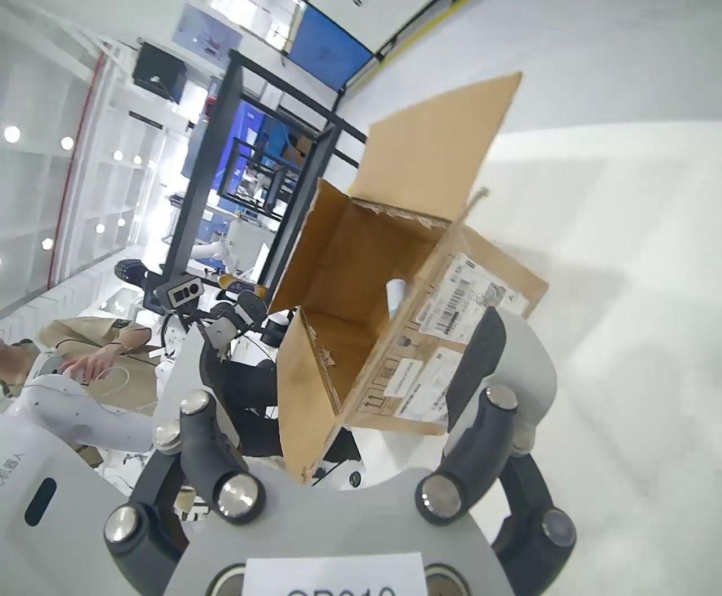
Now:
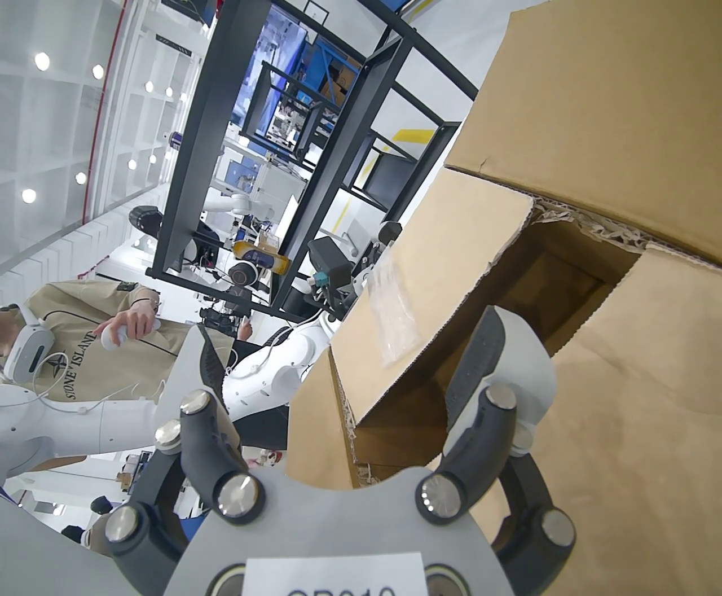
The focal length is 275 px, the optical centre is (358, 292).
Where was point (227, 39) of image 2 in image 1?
[215, 130]
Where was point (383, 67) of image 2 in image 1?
[325, 142]
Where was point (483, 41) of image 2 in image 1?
hidden
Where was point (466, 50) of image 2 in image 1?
hidden
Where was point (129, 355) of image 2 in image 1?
[132, 375]
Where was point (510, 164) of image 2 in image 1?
[369, 195]
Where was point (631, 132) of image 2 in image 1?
[393, 178]
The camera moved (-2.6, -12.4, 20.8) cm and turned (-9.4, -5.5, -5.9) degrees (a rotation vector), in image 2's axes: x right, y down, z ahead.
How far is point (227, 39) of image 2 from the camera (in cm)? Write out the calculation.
Match in image 1: (215, 130)
Lens distortion: too large to triangulate
Estimated depth ≈ 51.0 cm
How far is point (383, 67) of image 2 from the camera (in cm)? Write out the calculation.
Match in image 1: (325, 142)
Lens distortion: too large to triangulate
Estimated depth ≈ 65.6 cm
